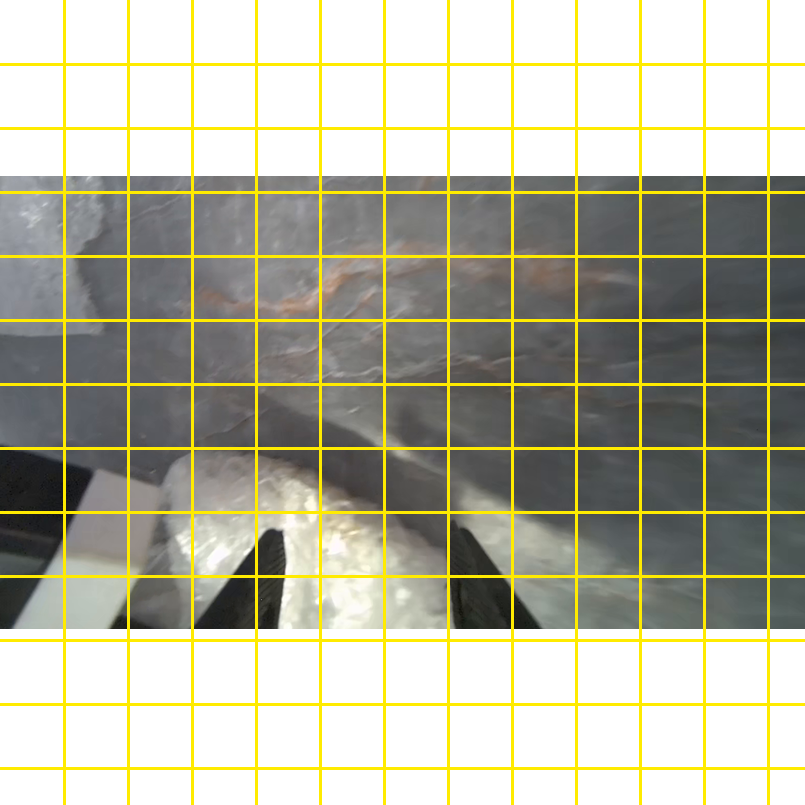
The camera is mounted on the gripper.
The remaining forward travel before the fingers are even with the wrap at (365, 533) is 0.9 in.
